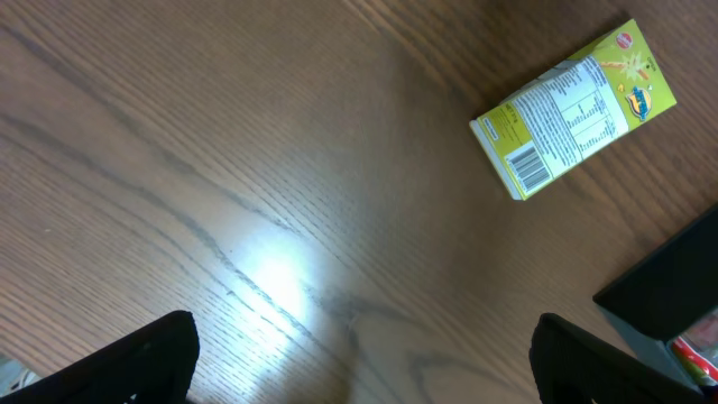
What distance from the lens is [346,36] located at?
0.31m

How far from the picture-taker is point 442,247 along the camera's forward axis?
1.099 feet

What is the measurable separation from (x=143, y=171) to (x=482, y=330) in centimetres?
34.6

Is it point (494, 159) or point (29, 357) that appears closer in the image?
point (494, 159)

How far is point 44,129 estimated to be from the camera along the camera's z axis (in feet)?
1.04

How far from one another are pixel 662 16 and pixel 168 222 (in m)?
0.47

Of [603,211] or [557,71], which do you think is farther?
[603,211]

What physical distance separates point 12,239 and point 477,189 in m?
0.43

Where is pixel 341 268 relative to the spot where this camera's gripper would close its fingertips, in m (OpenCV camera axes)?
(-0.017, 0.027, 0.241)

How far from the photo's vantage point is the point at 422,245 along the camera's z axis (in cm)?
33.5

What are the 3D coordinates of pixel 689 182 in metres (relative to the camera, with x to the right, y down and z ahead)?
(0.300, -0.019, 0.330)

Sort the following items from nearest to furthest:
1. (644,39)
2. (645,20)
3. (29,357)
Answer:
(644,39), (645,20), (29,357)

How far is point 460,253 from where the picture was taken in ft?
1.10

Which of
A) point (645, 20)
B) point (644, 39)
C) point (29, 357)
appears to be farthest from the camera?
point (29, 357)

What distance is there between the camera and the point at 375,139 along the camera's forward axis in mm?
322

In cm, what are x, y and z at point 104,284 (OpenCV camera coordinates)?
(-23.9, 7.6, 33.7)

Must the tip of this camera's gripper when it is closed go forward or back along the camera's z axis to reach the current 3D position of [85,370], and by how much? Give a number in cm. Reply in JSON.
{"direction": "back", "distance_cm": 3.3}

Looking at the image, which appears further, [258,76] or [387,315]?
[387,315]

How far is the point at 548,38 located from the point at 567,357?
12.39 inches

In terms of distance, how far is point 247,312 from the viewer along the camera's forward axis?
34.1 cm

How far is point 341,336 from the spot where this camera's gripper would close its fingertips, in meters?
0.27

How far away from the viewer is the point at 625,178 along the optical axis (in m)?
0.33

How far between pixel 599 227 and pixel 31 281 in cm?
53.0

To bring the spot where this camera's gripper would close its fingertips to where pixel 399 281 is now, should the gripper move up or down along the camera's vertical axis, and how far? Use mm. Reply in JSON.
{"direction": "down", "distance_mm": 39}

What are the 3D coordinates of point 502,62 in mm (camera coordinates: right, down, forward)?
(122, -122, 315)

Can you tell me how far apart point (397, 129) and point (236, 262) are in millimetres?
190

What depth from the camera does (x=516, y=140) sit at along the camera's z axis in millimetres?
291
